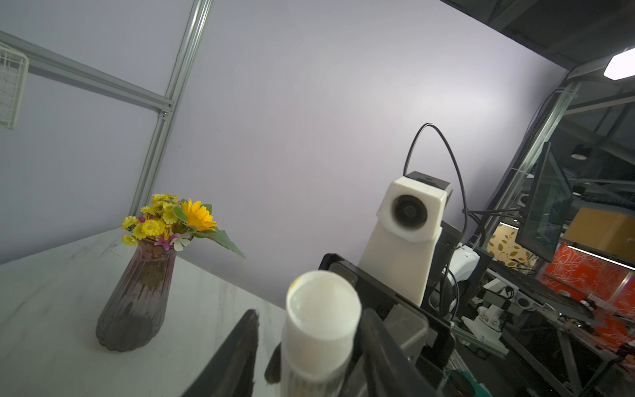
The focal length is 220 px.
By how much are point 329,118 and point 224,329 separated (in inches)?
23.59

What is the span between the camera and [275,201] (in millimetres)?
721

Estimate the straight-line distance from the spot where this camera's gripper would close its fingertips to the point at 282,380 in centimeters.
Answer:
2.3

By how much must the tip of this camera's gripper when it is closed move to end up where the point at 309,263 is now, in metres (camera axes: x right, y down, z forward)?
(-0.009, 0.162, 0.645)

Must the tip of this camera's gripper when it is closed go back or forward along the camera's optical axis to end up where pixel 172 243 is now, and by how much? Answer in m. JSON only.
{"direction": "forward", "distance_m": 0.273}

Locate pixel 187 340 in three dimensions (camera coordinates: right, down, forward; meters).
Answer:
(-0.263, 0.288, 0.470)

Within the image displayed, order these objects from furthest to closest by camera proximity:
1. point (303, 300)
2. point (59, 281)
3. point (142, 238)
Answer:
point (59, 281)
point (142, 238)
point (303, 300)

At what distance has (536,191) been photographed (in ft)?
1.658

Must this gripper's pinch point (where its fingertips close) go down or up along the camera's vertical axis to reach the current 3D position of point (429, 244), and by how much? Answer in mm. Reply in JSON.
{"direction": "up", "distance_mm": 22}

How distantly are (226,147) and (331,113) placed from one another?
0.346m

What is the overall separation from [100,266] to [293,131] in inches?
23.19

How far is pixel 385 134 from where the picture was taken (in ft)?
2.194

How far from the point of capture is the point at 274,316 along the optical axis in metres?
0.645

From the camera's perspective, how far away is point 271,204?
723mm

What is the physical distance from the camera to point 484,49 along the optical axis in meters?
0.618

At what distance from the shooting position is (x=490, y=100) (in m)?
0.635

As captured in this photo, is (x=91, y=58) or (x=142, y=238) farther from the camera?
(x=91, y=58)

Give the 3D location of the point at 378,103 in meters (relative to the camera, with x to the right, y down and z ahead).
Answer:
(0.197, -0.255, 0.658)

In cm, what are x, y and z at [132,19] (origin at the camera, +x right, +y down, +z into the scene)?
(-40.8, -37.6, 50.5)

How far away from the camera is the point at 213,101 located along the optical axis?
69.5 centimetres

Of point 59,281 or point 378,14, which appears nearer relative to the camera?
point 59,281

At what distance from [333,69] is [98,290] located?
0.773 m

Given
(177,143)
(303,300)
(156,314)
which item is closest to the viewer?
(303,300)

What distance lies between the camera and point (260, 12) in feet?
2.135

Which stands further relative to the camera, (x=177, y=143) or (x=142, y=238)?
(x=177, y=143)

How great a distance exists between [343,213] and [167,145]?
60.6 centimetres

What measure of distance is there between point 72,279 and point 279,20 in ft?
2.598
